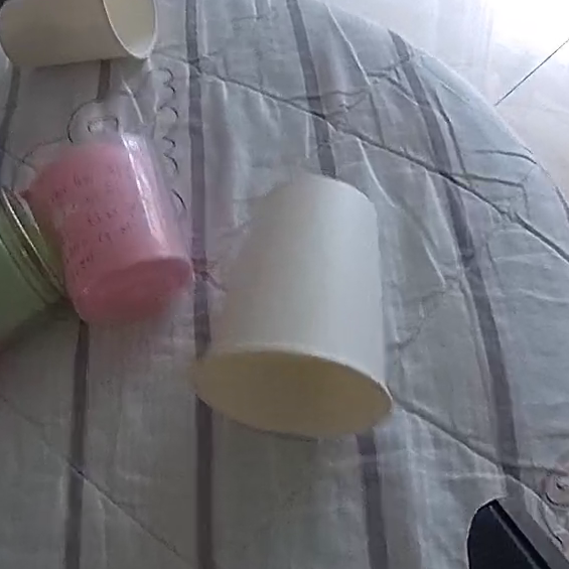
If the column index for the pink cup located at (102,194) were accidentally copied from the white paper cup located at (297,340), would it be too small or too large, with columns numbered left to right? too large
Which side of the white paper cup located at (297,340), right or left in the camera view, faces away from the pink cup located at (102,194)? right
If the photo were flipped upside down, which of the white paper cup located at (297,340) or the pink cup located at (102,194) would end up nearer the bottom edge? the pink cup
